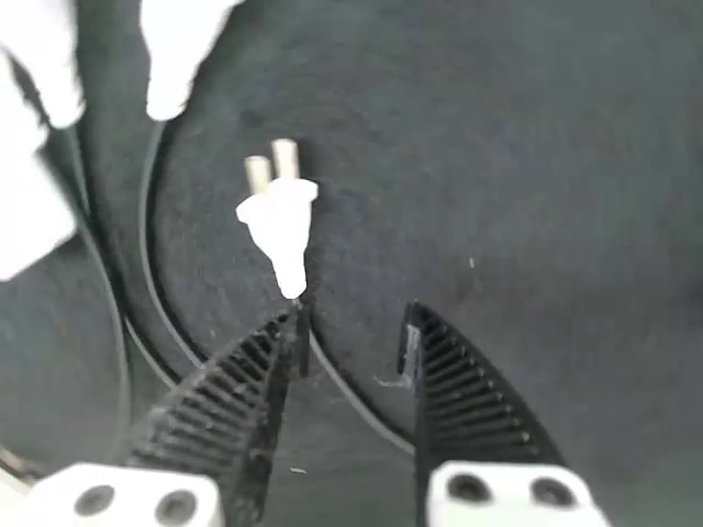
Query: How much distance separates the camera from the white two-prong plug at pixel 280,220? [centimetres]
Result: 16.2 cm
Query: distance from camera to the surface at 17,198? [centimetres]
Result: 15.3 cm
Query: Please tell me the depth of the surface at 69,483 as seen from the camera. [centimetres]
Result: 7.5 cm
Query: I'm trying to tell which is farther from the camera, the surface at 489,135 or the surface at 341,460.
Result: the surface at 341,460
Query: Depth of the surface at 631,20 from the viewer? [centimetres]
Result: 13.1 cm
Query: Looking at this photo, what's the depth of the surface at 683,18? [centimetres]
Result: 12.9 cm
Query: does the surface at 445,257 sit further than 8.2 cm away from the lens
Yes or no?
Result: yes
Query: Please give distance of the surface at 445,257 from the white two-prong plug at pixel 280,220. [centimetres]
Result: 5.7 cm
